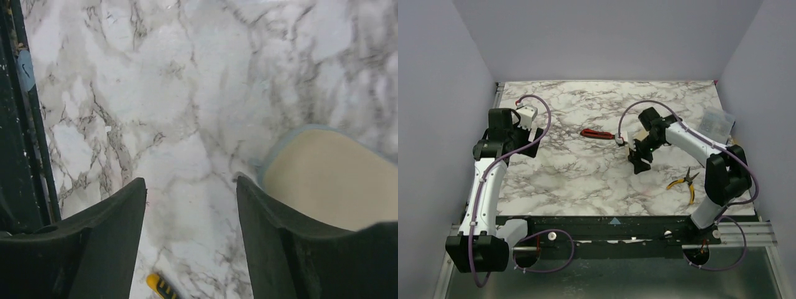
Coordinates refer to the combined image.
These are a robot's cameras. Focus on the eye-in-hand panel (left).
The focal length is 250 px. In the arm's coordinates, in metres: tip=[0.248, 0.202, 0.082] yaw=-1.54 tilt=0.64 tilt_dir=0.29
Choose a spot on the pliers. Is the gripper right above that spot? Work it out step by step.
Pliers: pixel (159, 286)
Going straight down, the gripper lands at: (209, 153)
Error right in the picture ≈ -0.051 m
Error up in the picture ≈ -0.142 m
Picture right, in the arm's axes = (cos(yaw), sin(yaw)) = (cos(-1.54), sin(-1.54)) = (0.031, -1.000)
Picture up, in the arm's axes = (-sin(yaw), cos(yaw)) = (1.000, 0.031)
Move = error right × picture right + error up × picture up = -0.051 × (0.031, -1.000) + (-0.142) × (1.000, 0.031) = (-0.144, 0.047) m
New position = tip + move = (0.248, 0.202) + (-0.144, 0.047) = (0.104, 0.249) m
Distance to move = √((-0.144)² + 0.047²) = 0.151 m
Lined up (within 0.02 m)? 0.151 ≥ 0.02, so no
